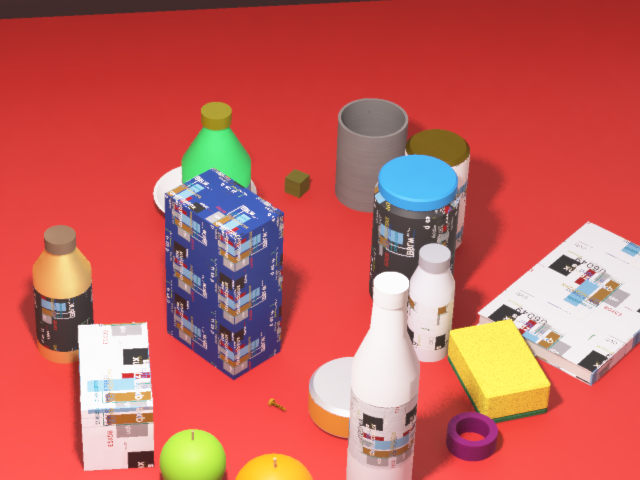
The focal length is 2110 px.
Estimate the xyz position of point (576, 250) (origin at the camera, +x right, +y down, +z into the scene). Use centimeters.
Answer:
(26.6, 1.1, 219.1)

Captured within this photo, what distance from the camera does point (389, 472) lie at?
1.897 metres

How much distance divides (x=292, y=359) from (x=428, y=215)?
19.5 centimetres

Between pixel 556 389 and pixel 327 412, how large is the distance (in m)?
0.236

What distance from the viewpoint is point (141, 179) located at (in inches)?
90.35

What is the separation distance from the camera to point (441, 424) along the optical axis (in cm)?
200.1

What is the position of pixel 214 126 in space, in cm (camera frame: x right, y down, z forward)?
(-10.2, -11.0, 204.3)

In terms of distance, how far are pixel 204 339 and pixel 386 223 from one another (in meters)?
0.210

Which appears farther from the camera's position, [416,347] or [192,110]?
[192,110]

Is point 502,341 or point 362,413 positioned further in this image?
point 502,341

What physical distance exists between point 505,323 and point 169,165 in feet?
1.509

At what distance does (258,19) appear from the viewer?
2.560 metres

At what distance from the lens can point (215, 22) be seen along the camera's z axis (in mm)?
2552

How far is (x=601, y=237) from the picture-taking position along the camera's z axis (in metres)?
2.210

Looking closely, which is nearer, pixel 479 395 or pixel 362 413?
pixel 362 413

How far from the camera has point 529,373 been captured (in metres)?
2.005

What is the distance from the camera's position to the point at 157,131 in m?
2.367
